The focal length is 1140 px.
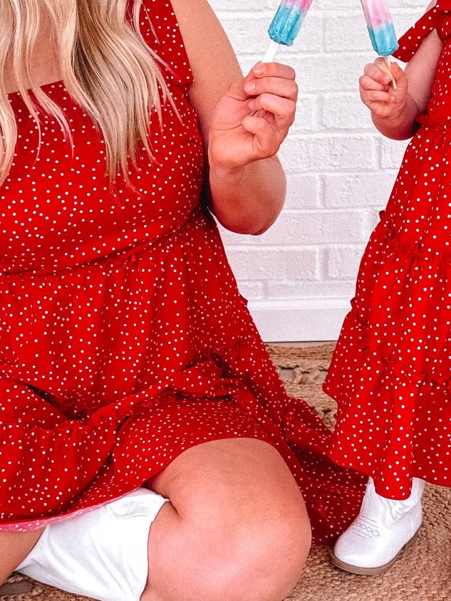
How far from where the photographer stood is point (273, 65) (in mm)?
1289

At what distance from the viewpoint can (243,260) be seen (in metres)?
2.32

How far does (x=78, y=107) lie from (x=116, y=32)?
11 centimetres

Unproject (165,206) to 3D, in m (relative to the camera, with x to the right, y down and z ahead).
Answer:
(-0.08, -0.13, 1.51)

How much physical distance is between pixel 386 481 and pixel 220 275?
373 millimetres

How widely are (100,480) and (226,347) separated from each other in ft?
0.87

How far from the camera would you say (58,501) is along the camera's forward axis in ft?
4.67

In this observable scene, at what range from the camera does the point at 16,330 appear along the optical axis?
1507 mm

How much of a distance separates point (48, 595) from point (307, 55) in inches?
43.2

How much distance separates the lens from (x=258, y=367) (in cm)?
163

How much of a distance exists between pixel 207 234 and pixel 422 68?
0.37 meters

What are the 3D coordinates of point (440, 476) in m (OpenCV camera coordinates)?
(0.28, 0.23, 1.47)

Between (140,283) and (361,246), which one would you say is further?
(361,246)

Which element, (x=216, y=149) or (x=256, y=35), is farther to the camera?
(x=256, y=35)

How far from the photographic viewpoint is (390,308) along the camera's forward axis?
1.44 meters

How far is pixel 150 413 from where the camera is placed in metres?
1.50

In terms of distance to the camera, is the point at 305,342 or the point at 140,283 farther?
the point at 305,342

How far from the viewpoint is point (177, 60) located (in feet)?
5.08

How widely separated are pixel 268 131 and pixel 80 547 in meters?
0.58

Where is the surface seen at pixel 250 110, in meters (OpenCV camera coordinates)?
(0.03, -0.23, 1.37)

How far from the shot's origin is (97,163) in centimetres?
146
